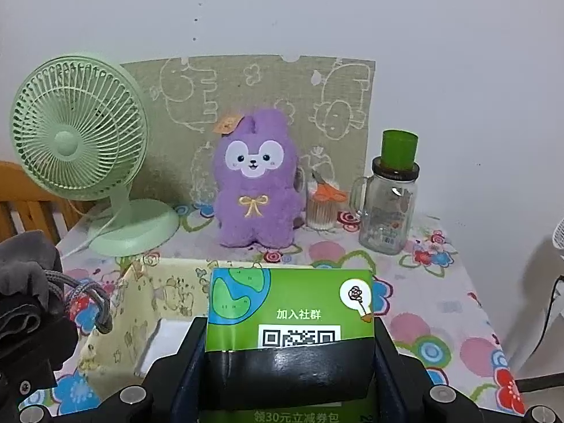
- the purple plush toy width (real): 12.6cm.
